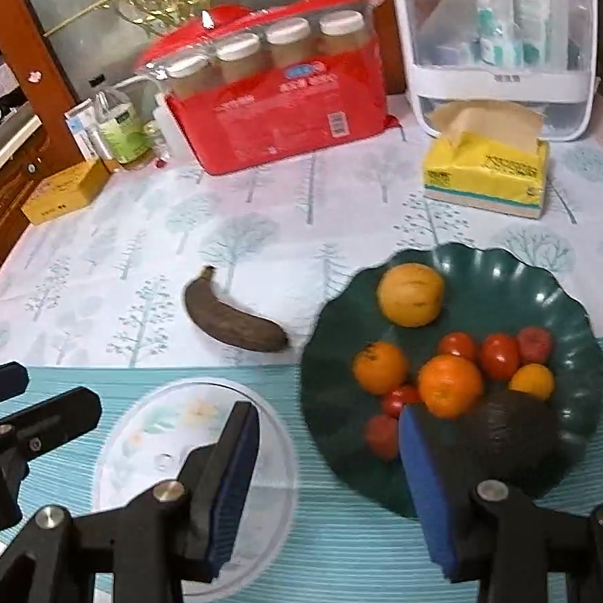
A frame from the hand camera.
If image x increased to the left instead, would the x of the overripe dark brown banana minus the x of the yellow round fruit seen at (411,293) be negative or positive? positive
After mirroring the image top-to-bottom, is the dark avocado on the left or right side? right
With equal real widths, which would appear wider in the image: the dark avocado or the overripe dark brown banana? the dark avocado
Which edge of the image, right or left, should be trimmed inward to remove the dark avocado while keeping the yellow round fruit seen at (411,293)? right
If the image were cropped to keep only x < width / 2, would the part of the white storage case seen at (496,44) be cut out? yes
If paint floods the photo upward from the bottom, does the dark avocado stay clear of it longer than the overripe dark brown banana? no
